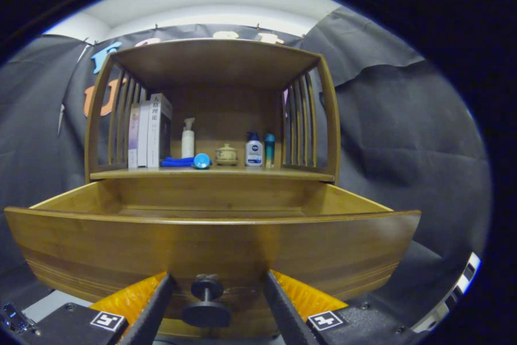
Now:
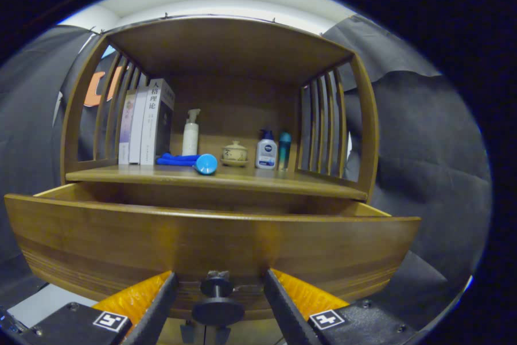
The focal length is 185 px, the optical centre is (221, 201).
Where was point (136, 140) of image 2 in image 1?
[143, 147]
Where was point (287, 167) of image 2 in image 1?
[273, 163]
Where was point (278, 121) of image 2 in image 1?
[262, 124]
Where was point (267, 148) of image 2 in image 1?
[254, 147]
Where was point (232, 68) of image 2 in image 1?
[219, 80]
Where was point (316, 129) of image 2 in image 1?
[294, 128]
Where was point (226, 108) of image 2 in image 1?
[216, 116]
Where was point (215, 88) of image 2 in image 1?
[206, 98]
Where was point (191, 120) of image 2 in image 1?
[188, 128]
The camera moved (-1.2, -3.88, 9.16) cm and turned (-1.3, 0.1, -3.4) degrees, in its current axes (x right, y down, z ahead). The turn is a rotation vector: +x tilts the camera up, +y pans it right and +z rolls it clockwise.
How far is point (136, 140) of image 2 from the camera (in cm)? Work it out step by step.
In image 1: (143, 147)
Lens distortion: too large to triangulate
Estimated depth ≈ 40.8 cm
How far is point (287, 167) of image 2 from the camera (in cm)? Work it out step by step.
In image 1: (273, 163)
Lens distortion: too large to triangulate
Estimated depth ≈ 55.8 cm
